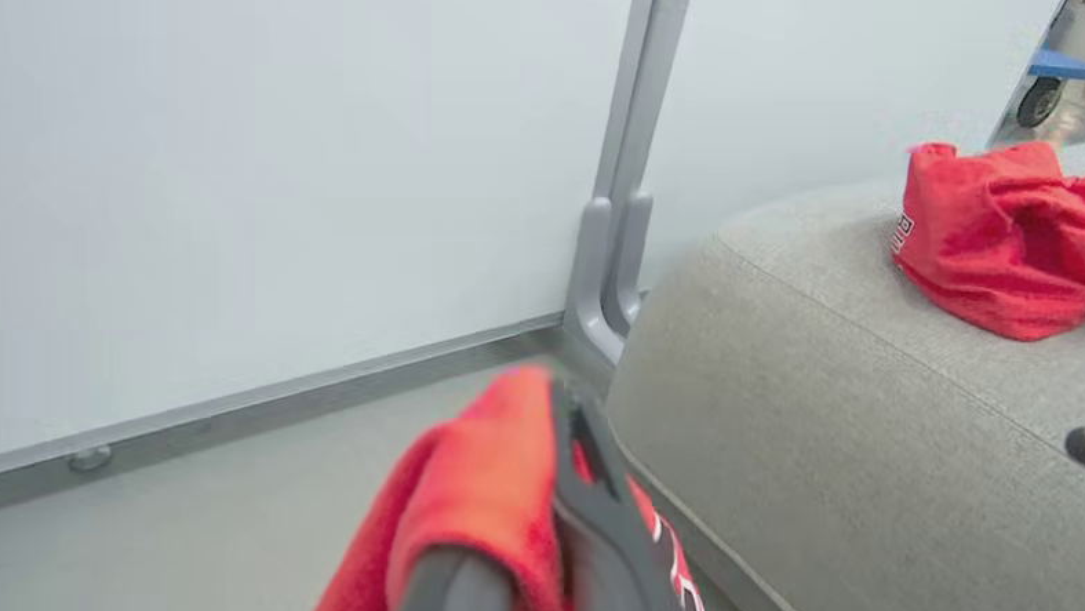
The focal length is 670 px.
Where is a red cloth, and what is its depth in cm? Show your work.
Pixel: (1031, 244)
Edge pixels: (1029, 339), (1058, 164)
Size in the image = √((1058 - 1029)² + (339 - 164)²) = 177 px
Actual size ≈ 11.2 cm
Depth = focal length × actual size / size in the image = 670 × 11.2 / 177 = 42.4 cm
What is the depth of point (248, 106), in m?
0.52
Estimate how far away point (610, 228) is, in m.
0.84
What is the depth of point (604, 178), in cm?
80.0
